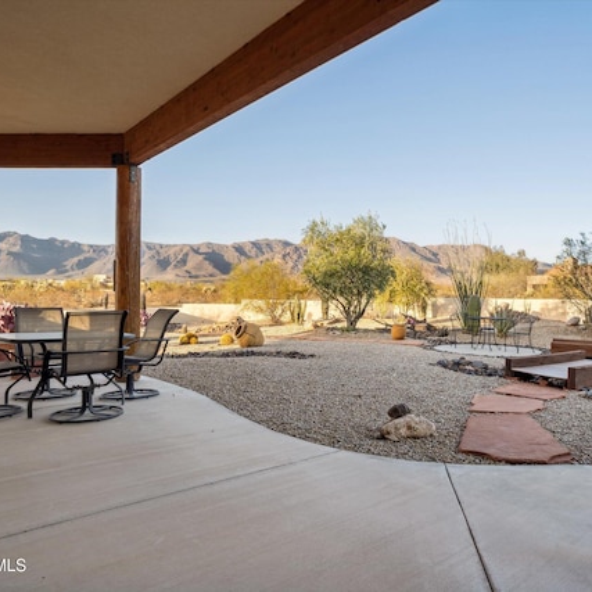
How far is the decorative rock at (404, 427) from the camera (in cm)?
318.8
